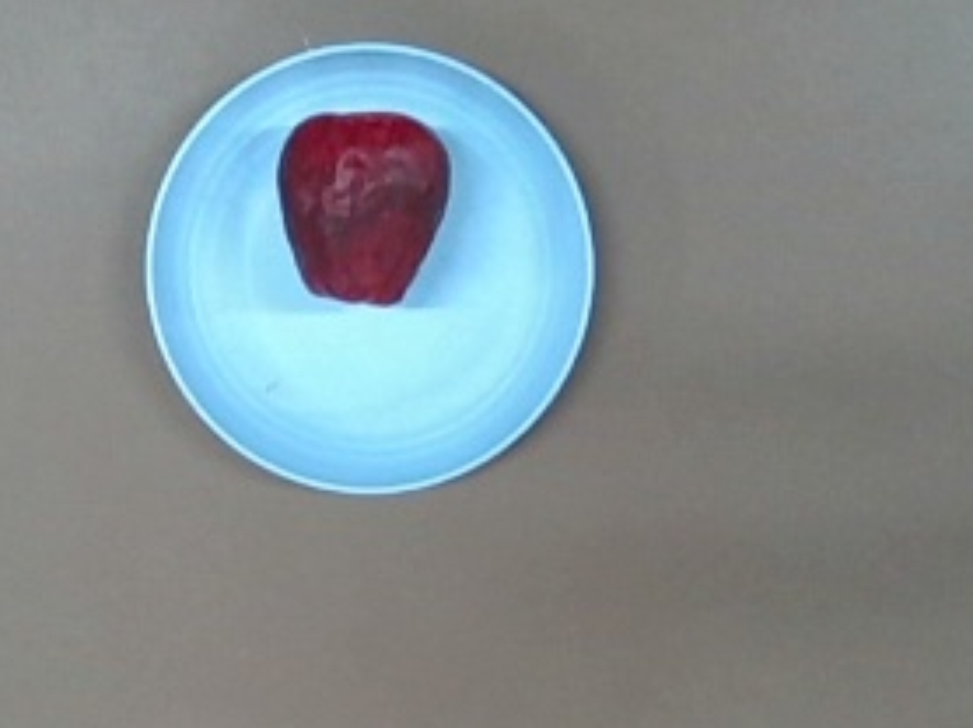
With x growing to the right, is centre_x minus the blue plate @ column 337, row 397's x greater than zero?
Yes
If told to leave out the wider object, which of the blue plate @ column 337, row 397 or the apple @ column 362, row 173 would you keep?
The apple
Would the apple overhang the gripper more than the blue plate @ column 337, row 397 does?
No
